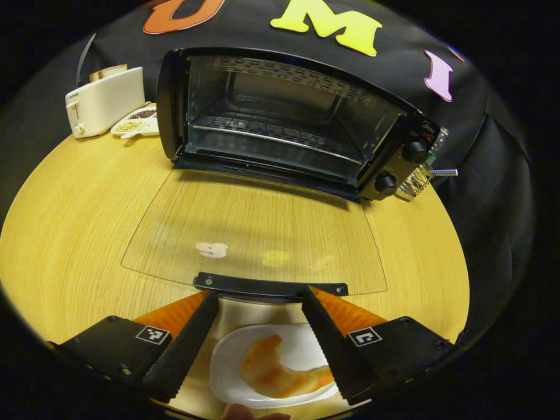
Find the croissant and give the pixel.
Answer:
(279,370)

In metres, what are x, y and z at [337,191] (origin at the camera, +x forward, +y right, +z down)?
(0.248, 0.080, -0.029)

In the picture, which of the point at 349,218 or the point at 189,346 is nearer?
the point at 189,346

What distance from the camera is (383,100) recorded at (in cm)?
14.5

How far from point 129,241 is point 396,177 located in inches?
13.42

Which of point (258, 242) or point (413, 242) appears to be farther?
point (413, 242)

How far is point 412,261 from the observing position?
0.759 ft

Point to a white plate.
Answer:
(233, 356)

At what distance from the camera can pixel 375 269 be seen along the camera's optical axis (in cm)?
20.7

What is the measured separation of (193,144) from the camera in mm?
213

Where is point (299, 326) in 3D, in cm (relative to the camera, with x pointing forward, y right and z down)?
(13.5, 2.0, 11.7)

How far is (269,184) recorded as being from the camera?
0.255 metres

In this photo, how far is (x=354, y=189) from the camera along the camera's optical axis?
25.8cm

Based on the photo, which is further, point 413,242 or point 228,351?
point 413,242

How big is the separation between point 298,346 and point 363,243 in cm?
16.5

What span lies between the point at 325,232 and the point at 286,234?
52mm

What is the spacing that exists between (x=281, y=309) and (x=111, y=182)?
289 mm

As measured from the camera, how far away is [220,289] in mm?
133

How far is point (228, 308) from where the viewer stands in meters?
0.142
